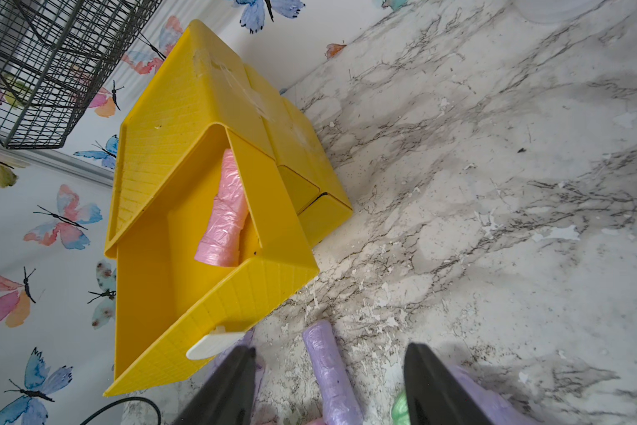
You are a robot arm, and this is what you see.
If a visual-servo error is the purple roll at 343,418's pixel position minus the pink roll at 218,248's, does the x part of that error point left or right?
Right
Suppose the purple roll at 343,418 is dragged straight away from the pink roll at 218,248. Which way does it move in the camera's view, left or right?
Right
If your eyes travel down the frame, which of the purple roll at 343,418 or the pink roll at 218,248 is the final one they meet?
The purple roll
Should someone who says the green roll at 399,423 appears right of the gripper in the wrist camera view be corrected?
No
